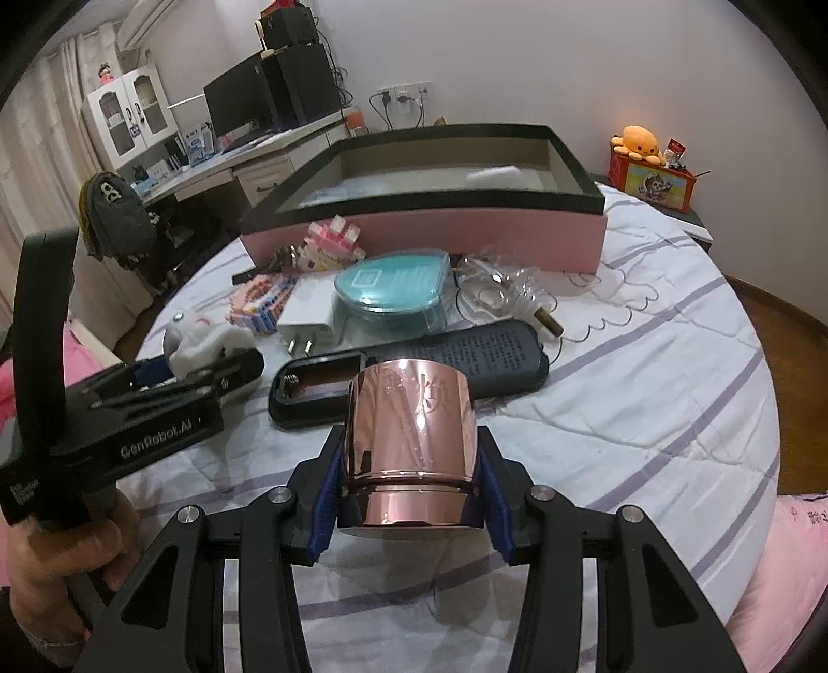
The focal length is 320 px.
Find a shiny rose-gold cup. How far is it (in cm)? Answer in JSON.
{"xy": [409, 456], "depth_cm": 8.2}
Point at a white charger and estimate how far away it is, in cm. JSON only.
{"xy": [311, 321], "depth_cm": 18.7}
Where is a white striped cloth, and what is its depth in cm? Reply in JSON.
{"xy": [656, 412], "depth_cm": 12.3}
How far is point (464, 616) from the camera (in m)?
0.090
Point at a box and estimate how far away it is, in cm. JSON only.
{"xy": [648, 180], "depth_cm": 76.8}
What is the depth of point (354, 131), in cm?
112.9
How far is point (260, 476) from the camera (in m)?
0.144
